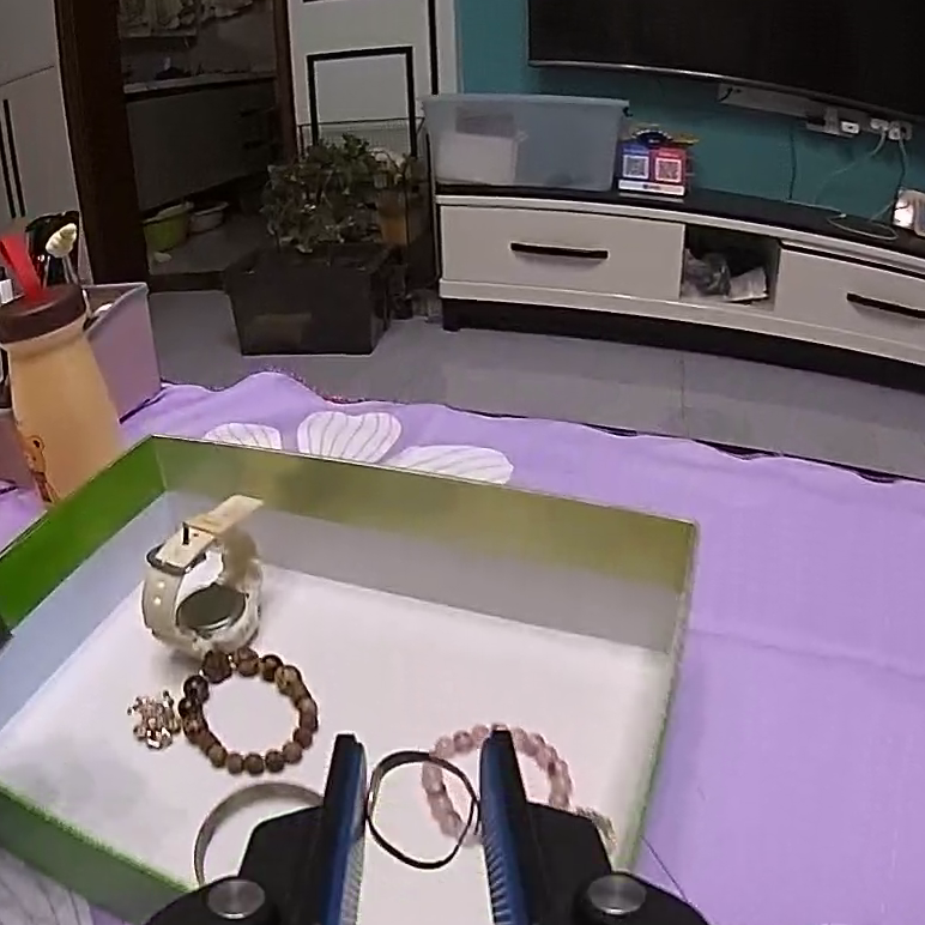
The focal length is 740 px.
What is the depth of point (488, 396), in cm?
157.6
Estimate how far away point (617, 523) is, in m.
0.292
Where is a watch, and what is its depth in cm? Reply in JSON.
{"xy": [222, 615], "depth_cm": 33.3}
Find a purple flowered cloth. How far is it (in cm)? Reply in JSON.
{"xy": [901, 739], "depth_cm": 27.2}
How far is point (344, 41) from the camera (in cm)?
168.7
